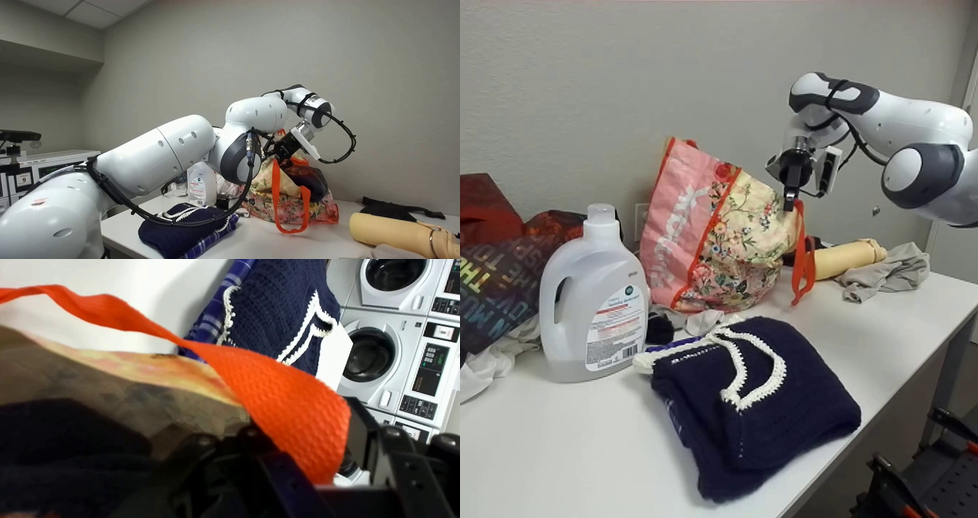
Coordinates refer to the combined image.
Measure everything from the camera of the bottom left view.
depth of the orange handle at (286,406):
13 centimetres
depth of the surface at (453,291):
198 centimetres
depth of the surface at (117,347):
36 centimetres
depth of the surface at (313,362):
58 centimetres
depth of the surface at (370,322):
226 centimetres
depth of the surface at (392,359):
213 centimetres
